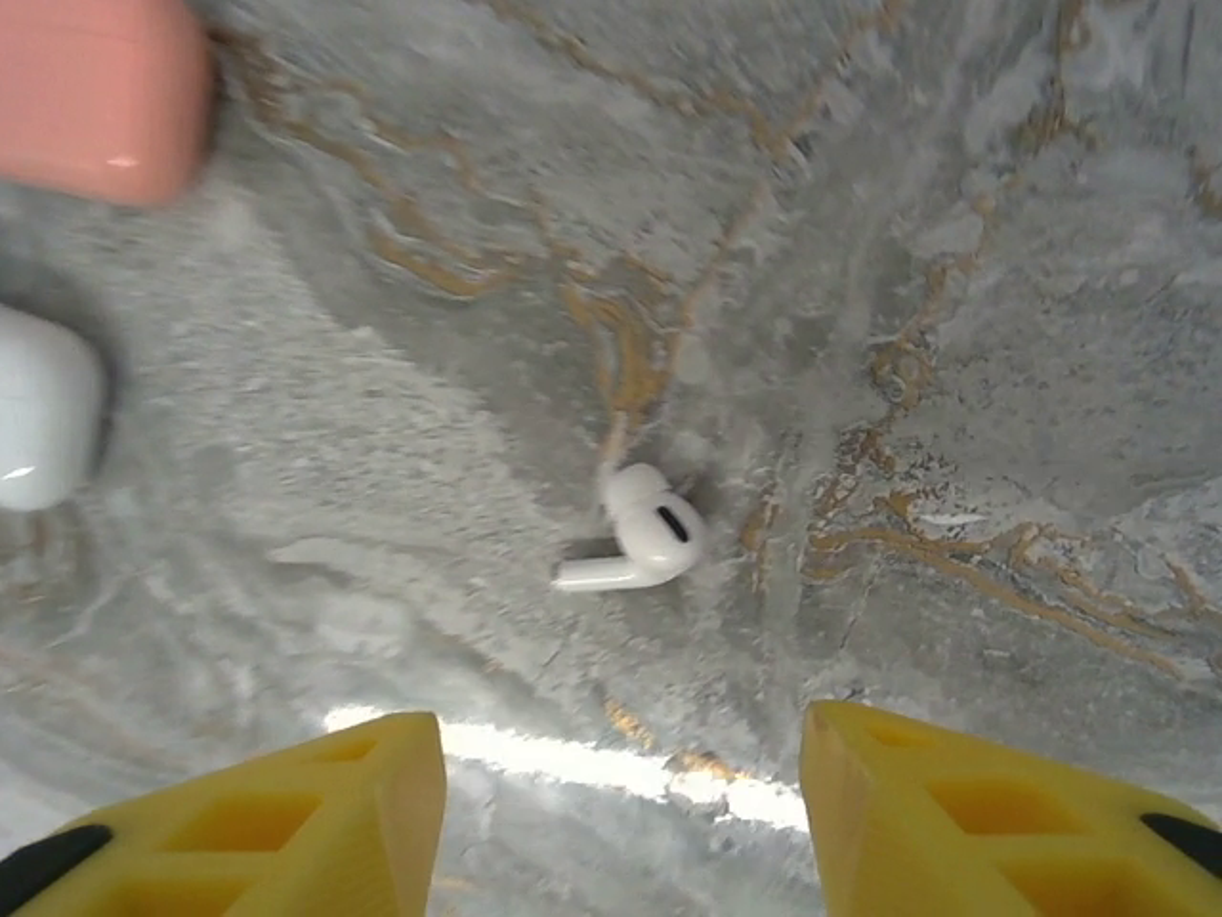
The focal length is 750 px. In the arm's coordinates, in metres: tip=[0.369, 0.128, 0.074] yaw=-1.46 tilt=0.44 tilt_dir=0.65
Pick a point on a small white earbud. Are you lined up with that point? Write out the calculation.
Small white earbud: at (659, 526)
Where the gripper would land: (690, 614)
Offset right in the image ≈ -0.004 m
Offset up in the image ≈ 0.021 m
Image right, in the arm's axes = (cos(yaw), sin(yaw)) = (cos(-1.46), sin(-1.46)) = (0.111, -0.994)
Image up, in the arm's axes = (-sin(yaw), cos(yaw)) = (0.994, 0.111)
Move = offset right × image right + offset up × image up = -0.004 × (0.111, -0.994) + 0.021 × (0.994, 0.111) = (0.020, 0.006) m
Target = tip + move = (0.369, 0.128) + (0.020, 0.006) = (0.389, 0.134) m
Length of the move = √(0.020² + 0.006²) = 0.021 m
Lined up (within 0.02 m)? 0.021 ≥ 0.02, so no
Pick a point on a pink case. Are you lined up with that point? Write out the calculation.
Pink case: at (104, 77)
Where the gripper would land: (690, 614)
Offset right in the image ≈ -0.108 m
Offset up in the image ≈ 0.106 m
Image right, in the arm's axes = (cos(yaw), sin(yaw)) = (cos(-1.46), sin(-1.46)) = (0.111, -0.994)
Image up, in the arm's axes = (-sin(yaw), cos(yaw)) = (0.994, 0.111)
Move = offset right × image right + offset up × image up = -0.108 × (0.111, -0.994) + 0.106 × (0.994, 0.111) = (0.093, 0.119) m
Target = tip + move = (0.369, 0.128) + (0.093, 0.119) = (0.462, 0.247) m
Length of the move = √(0.093² + 0.119²) = 0.151 m
Lined up (within 0.02 m)? 0.151 ≥ 0.02, so no
